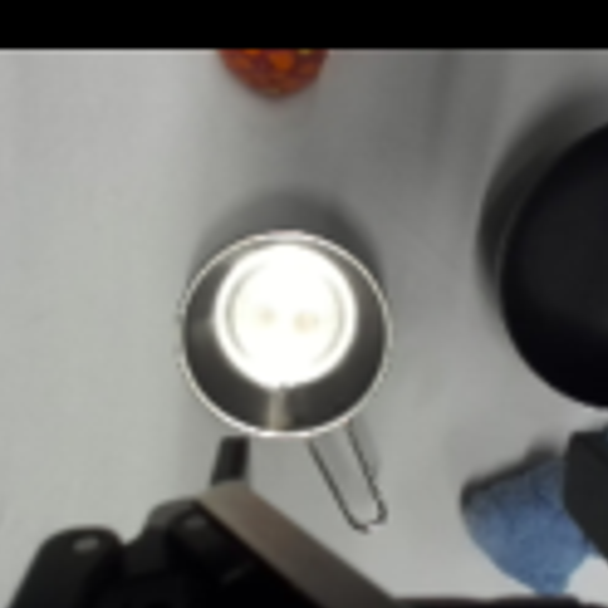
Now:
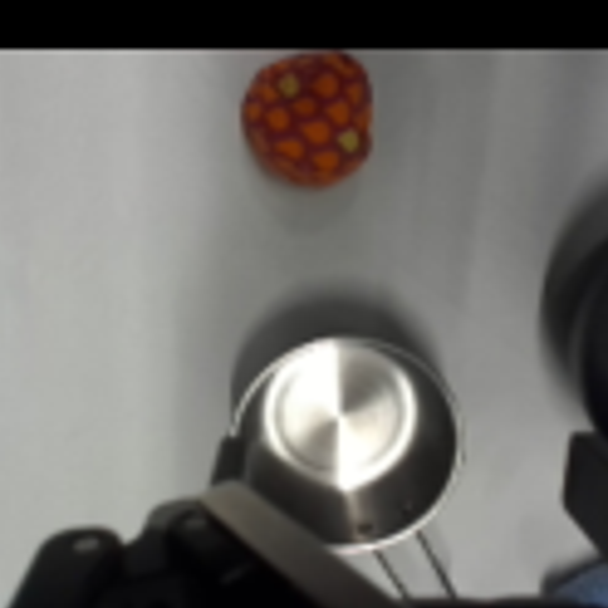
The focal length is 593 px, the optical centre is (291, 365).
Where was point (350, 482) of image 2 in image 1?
[286, 376]
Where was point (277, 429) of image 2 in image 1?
[223, 321]
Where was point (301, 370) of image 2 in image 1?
[250, 268]
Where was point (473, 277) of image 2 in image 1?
[413, 190]
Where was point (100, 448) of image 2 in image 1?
[59, 330]
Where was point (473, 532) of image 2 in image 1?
[400, 434]
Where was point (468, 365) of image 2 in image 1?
[404, 275]
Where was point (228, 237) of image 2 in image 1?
[187, 134]
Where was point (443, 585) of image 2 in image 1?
[370, 483]
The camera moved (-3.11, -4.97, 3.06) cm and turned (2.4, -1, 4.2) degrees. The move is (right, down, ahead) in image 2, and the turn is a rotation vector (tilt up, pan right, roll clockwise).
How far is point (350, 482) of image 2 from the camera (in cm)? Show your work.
In image 1: (286, 376)
Lens distortion: small
Corrected for the turn = (286, 376) rotated by (-2.4, 1, -4.2) degrees = (298, 401)
Parallax in y = 401 − 482 = -81 px
Pixels from centre = 401 − 365 = 36 px
Depth = (focal length × move down − pixels from centre × move ahead) / parallax = (593 × (-4.97) − 36 × 3.06) / (-81) = (-2947.21 − 110.16) / (-81) = -3057.37 / (-81) = 37.7 cm
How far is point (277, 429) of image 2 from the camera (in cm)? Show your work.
In image 1: (223, 321)
Lens distortion: small
Corrected for the turn = (223, 321) rotated by (-2.4, 1, -4.2) degrees = (231, 351)
Parallax in y = 351 − 429 = -78 px
Pixels from centre = 351 − 365 = -14 px
Depth = (focal length × move down − pixels from centre × move ahead) / parallax = (593 × (-4.97) − (-14) × 3.06) / (-78) = (-2947.21 − (-42.84)) / (-78) = -2904.37 / (-78) = 37.2 cm
